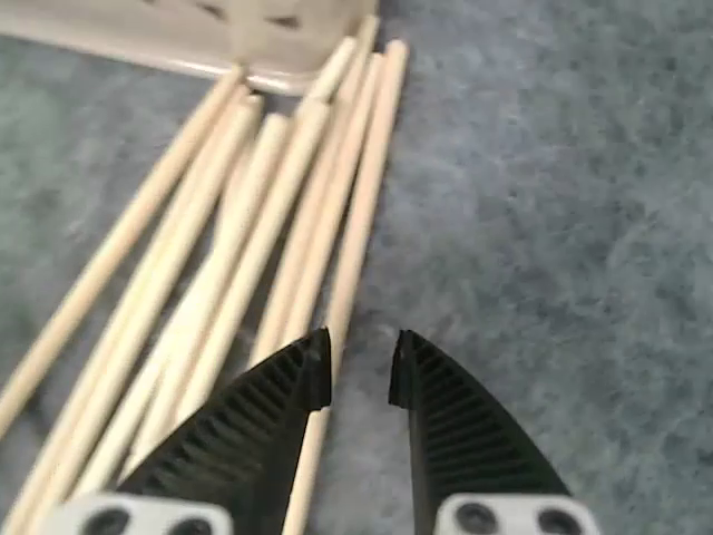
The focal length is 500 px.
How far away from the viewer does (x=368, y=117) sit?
140 millimetres

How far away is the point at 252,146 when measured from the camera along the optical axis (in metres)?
0.141

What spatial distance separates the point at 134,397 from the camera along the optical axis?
137 millimetres

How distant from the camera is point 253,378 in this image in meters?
0.107

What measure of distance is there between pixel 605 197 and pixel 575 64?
3.8cm

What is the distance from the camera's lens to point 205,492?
0.080 metres

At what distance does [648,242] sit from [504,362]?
0.051m

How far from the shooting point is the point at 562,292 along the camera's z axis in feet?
0.455

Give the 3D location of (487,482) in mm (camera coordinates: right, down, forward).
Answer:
(20, 35, 83)

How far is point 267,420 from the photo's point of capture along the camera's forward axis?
9.6 centimetres

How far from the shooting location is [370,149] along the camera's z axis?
0.139 m

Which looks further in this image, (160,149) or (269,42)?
(160,149)

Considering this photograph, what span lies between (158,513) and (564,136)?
0.129 metres

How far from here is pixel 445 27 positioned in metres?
0.142

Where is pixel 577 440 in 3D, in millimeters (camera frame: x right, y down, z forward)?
(58, 47, 139)

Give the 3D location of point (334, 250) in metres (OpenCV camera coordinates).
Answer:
(-0.009, -0.005, 0.141)

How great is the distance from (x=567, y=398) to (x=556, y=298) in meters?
0.028

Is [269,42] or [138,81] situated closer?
[269,42]

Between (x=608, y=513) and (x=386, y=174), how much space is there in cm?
11.2

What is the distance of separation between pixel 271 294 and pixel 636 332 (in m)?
0.101
